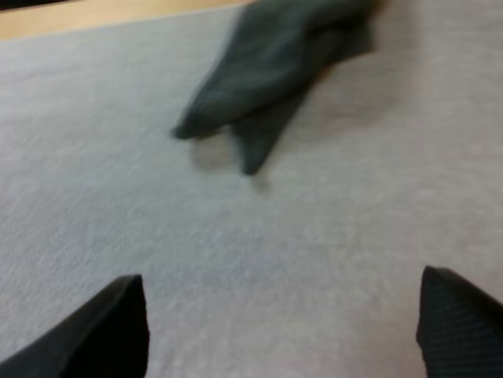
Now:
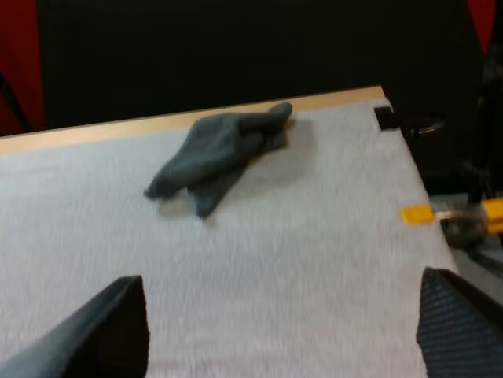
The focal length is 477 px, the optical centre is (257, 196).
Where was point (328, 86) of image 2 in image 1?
out of view
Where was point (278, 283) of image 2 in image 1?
[357, 298]
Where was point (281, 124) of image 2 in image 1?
[367, 11]
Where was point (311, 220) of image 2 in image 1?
[407, 188]
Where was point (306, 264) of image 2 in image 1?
[399, 269]
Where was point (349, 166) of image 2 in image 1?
[468, 91]
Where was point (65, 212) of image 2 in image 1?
[74, 147]
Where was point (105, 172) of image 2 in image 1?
[120, 83]
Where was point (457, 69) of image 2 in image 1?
out of view
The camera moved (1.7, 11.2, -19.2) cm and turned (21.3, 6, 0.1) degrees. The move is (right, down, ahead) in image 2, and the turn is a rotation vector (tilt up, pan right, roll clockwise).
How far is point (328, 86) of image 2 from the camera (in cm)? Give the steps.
In image 1: out of view, so can't triangulate
Depth by eye ≈ 125.0 cm
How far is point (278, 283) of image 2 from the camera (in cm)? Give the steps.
In image 1: (357, 298)
Lens distortion: small
With the camera's turn undone = (357, 298) rotated by (-21.3, -6, -0.1) degrees = (318, 506)
Shift in y = 506 - 283 = 223 px
Pixels from centre = 506 - 196 = 310 px
Depth = (focal length × move down - pixels from centre × move ahead) / shift = (477 × 11.2 - 310 × (-19.2)) / 223 = (5342.4 - (-5952)) / 223 = 11294.4 / 223 = 50.6 cm
